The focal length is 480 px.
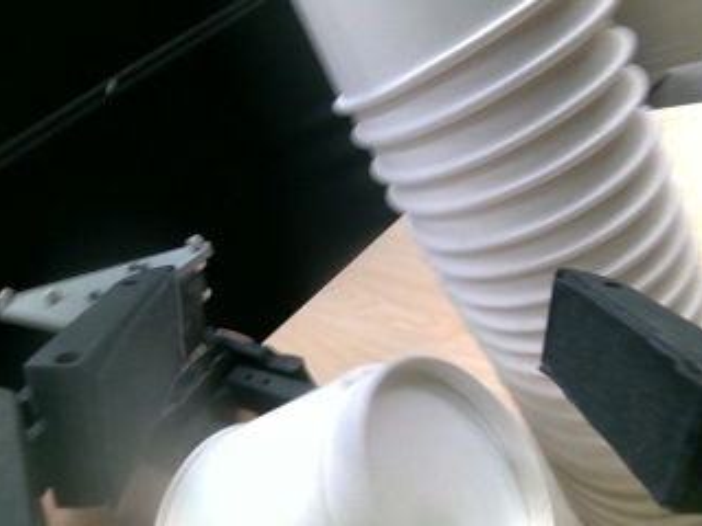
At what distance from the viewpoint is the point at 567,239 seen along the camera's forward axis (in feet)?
0.47

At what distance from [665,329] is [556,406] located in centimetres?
12.1

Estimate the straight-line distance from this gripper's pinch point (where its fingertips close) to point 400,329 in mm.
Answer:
343

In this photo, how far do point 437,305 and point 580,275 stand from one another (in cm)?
36.4

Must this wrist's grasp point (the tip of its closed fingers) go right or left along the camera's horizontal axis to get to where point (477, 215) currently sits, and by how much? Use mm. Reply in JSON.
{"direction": "right", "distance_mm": 37}

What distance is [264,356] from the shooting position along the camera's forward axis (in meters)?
0.23

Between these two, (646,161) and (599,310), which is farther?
(646,161)

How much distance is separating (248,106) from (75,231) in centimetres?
54.1

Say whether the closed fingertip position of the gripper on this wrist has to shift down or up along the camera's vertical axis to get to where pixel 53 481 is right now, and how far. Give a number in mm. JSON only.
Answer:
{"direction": "down", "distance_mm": 25}

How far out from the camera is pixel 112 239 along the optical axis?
112.9cm

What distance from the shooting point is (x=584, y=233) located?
0.471 ft

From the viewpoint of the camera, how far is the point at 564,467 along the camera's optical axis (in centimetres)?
20.9

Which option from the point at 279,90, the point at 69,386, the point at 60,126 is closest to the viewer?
the point at 69,386

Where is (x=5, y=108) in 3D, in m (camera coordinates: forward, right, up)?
(0.988, -0.757, 0.339)

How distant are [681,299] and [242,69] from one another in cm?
126.3

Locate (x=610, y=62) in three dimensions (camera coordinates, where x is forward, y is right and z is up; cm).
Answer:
(13.0, 6.8, 5.3)

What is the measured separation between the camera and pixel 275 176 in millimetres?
1311

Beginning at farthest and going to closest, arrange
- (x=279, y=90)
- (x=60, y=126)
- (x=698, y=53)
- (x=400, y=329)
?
(x=698, y=53), (x=279, y=90), (x=60, y=126), (x=400, y=329)

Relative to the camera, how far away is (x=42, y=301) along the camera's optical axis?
0.20 meters

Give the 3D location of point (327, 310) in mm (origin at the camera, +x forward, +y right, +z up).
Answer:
(554, -28, -55)

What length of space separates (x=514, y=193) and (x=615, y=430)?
0.07 meters

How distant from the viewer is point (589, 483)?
20.4 cm

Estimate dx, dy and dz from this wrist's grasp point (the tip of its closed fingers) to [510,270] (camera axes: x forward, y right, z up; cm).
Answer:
(4.0, 4.8, 0.4)

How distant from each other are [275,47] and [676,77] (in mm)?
1852

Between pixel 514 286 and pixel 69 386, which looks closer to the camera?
pixel 69 386

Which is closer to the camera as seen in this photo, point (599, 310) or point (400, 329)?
point (599, 310)

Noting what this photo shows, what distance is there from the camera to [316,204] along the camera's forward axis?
1.38 m
